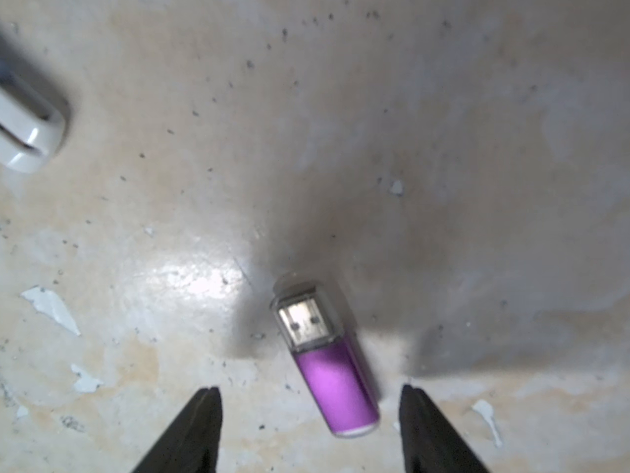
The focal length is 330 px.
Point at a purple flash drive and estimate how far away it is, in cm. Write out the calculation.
Position in the image: (319, 345)
Edge pixels: (292, 287), (361, 435)
Size in pixels = √((361 − 292)² + (435 − 287)²) = 163 px
Physical size ≈ 5.0 cm
Depth = focal length × physical size ÷ size in pixels = 330 × 5.0 ÷ 163 = 10.1 cm
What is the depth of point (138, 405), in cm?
12.2
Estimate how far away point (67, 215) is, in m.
0.098
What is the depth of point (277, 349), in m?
0.107
